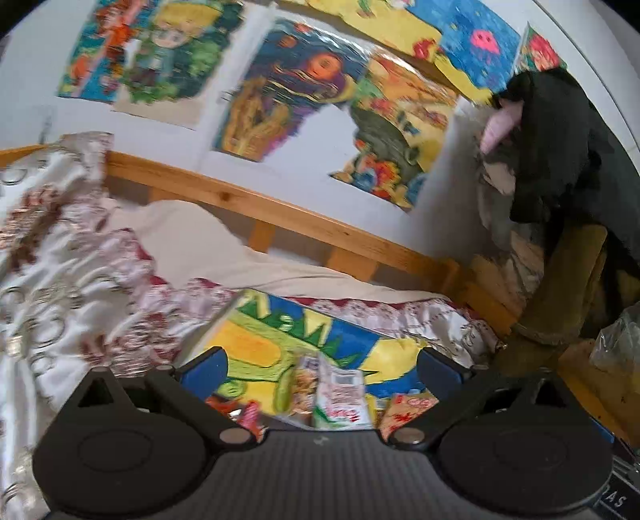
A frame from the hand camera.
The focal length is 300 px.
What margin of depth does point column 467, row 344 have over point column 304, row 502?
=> 489 millimetres
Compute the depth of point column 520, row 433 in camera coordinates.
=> 50 millimetres
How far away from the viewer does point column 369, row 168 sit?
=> 687 millimetres
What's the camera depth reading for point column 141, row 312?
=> 408 millimetres
